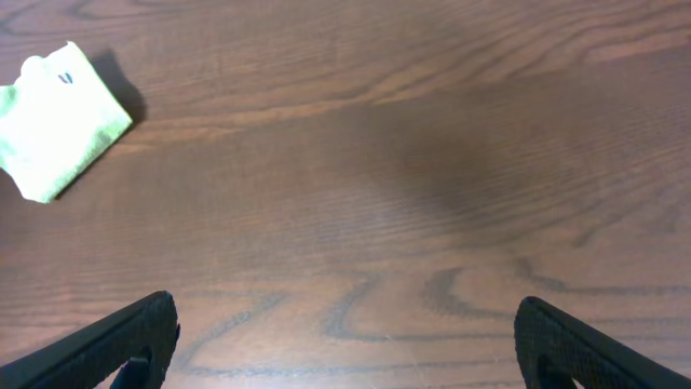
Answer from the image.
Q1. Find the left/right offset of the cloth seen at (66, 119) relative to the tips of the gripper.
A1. 29.4 cm left

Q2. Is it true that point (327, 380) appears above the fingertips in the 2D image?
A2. no

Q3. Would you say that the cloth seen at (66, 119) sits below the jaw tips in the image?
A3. no

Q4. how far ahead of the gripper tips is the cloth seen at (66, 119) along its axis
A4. 29.2 cm

